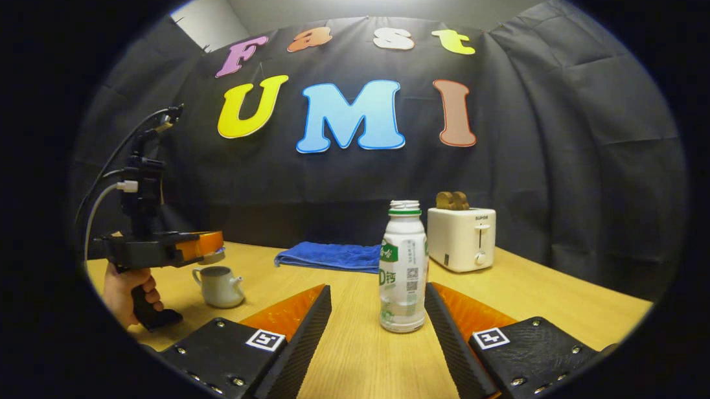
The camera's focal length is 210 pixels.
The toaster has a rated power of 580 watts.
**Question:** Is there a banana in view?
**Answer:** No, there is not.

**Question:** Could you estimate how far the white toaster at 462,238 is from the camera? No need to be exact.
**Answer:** 39 cm

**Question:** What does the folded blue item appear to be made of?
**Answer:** Fabric, possibly towelling.

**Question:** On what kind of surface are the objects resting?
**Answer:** The objects are resting on a light wooden tabletop.

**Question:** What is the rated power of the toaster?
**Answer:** The toaster has a rated power of 580 watts.

